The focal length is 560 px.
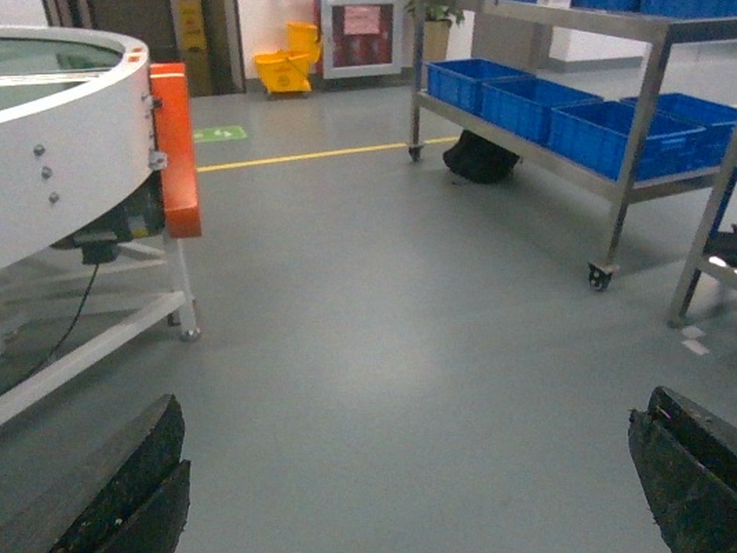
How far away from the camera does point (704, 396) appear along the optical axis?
1551 mm

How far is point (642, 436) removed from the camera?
11.4 cm

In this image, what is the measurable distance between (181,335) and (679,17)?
1911mm

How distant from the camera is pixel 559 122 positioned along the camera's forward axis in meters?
2.075

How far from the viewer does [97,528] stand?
7.4 cm

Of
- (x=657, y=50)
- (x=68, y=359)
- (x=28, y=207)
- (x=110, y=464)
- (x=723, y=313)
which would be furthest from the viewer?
(x=723, y=313)

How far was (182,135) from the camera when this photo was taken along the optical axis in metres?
1.382

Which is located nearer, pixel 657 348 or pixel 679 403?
pixel 679 403

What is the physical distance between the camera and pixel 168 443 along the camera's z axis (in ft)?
0.310

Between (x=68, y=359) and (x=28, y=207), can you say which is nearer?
(x=28, y=207)

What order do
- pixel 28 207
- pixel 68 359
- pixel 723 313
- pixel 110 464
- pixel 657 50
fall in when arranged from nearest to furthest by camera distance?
pixel 110 464 → pixel 28 207 → pixel 68 359 → pixel 657 50 → pixel 723 313

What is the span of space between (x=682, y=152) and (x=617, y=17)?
526mm

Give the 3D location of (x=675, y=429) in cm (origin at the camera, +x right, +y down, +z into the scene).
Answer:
(5.0, 2.5, 9.1)

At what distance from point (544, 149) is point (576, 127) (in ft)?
0.583

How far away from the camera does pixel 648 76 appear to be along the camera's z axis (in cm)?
163.1

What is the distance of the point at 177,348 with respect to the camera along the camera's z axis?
171.9 cm

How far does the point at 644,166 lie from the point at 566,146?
313 millimetres

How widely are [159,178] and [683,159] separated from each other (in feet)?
5.594

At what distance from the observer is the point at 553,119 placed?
2.112 meters

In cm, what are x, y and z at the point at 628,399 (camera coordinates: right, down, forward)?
(71.8, 34.0, 154.0)

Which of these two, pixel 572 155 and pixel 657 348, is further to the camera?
pixel 572 155

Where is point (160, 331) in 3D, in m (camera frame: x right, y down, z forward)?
(-0.671, 0.178, 1.790)

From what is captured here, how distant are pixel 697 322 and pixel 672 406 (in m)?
2.049
